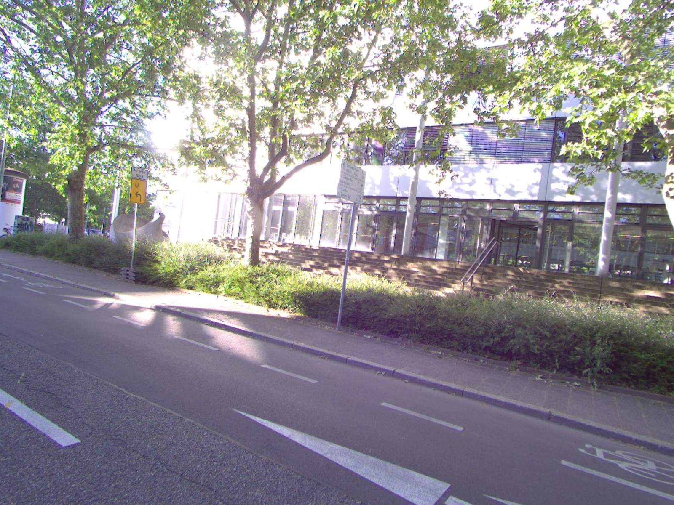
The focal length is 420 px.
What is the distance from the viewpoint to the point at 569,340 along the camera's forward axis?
7.10 m

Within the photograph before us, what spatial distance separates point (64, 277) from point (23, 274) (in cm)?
146

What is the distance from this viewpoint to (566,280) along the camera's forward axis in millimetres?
14506

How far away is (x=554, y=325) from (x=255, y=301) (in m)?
6.94

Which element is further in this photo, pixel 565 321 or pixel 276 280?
pixel 276 280

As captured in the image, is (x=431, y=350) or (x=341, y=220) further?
(x=341, y=220)

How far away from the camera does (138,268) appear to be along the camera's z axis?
1325 cm

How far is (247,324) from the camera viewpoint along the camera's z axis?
8.89m

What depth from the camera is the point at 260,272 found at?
11.6 metres

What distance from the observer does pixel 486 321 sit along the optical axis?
7988 mm

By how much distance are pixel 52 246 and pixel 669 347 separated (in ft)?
64.6

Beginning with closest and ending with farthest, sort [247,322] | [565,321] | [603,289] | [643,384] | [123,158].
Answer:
[643,384]
[565,321]
[247,322]
[603,289]
[123,158]

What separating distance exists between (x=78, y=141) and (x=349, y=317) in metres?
14.4

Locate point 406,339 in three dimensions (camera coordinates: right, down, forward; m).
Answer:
(1.45, 1.76, 8.64)

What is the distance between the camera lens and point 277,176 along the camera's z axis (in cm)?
1195

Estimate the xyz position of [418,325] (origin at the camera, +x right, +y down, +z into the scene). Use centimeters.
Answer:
(170, 146, 858)

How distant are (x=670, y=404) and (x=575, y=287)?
26.9ft

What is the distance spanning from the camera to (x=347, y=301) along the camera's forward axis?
386 inches

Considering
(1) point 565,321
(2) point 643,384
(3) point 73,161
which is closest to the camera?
(2) point 643,384

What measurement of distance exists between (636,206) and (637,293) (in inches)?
241

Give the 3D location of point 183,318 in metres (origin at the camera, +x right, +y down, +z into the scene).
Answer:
(-3.36, 1.40, 9.11)

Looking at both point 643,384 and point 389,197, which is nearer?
point 643,384

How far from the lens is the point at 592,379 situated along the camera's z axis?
6783 millimetres
